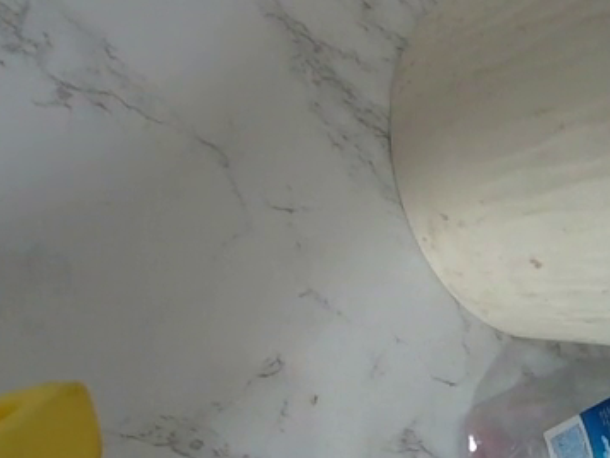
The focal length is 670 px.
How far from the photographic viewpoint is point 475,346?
14.37 inches

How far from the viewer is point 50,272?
25.4 cm

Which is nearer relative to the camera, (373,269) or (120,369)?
(120,369)

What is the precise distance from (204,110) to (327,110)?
6.6 centimetres

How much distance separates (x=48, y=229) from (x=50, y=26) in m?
0.079

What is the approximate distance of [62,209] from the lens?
0.259 m

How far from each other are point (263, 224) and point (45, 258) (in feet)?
0.302

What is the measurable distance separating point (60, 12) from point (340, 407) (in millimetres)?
206

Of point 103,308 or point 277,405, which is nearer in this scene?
point 103,308

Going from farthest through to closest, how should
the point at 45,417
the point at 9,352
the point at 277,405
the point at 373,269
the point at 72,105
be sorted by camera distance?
the point at 373,269 → the point at 277,405 → the point at 72,105 → the point at 9,352 → the point at 45,417

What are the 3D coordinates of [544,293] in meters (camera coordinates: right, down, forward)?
(0.111, 0.030, 0.301)

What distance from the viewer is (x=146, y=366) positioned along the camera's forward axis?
0.268 meters

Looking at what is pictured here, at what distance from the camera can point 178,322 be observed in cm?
27.7

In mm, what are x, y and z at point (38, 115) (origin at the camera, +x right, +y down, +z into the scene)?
(-99, -43, 258)

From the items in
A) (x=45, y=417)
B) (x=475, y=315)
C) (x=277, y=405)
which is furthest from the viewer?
(x=475, y=315)

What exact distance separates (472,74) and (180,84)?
129 mm

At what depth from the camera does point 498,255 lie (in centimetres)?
30.6

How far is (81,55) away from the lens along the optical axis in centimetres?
27.0

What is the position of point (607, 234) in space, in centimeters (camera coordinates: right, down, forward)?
(11.8, 0.2, 25.1)

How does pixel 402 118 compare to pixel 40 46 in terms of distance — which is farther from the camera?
pixel 402 118

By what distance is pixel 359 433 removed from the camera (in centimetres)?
31.7

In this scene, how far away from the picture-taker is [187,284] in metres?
0.281

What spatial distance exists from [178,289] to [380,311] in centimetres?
10.5
